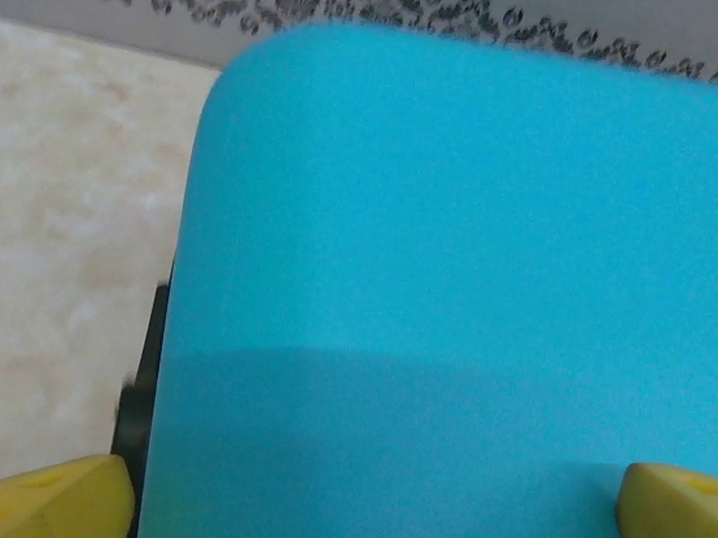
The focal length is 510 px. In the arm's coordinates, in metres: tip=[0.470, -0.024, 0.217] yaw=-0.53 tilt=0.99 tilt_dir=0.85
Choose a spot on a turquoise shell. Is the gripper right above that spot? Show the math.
Turquoise shell: pixel (456, 271)
Where the gripper would land: (374, 485)
Offset right in the image ≈ 0.015 m
Offset up in the image ≈ 0.044 m
Image right, in the arm's axes = (cos(yaw), sin(yaw)) = (cos(-0.53), sin(-0.53)) = (0.863, -0.506)
Image up, in the arm's axes = (-sin(yaw), cos(yaw)) = (0.506, 0.863)
Move = offset right · image right + offset up · image up = 0.015 · (0.863, -0.506) + 0.044 · (0.506, 0.863) = (0.035, 0.030) m
Target = tip + move = (0.470, -0.024) + (0.035, 0.030) = (0.505, 0.006) m
Distance to move = √(0.035² + 0.030²) = 0.046 m
Lined up (within 0.02 m)? 0.046 ≥ 0.02, so no
